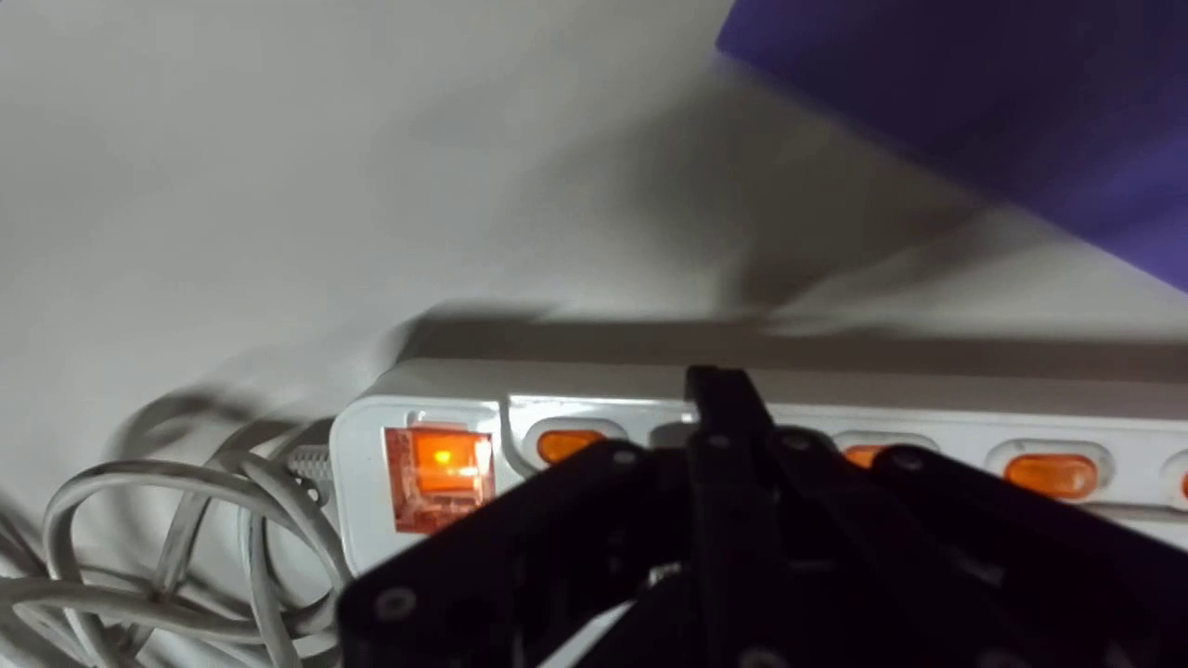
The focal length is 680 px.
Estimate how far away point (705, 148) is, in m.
0.206
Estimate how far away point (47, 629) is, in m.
0.285
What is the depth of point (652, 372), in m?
0.210
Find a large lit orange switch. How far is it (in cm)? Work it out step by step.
Position in the image: (440, 469)
Edges: (390, 481), (494, 471)
Span in pixels = sqrt((494 - 390)^2 + (481 - 471)^2) = 104 px
Real span ≈ 3.3 cm
Depth = focal length * real span / span in pixels = 680 * 3.3 / 104 = 21.6 cm
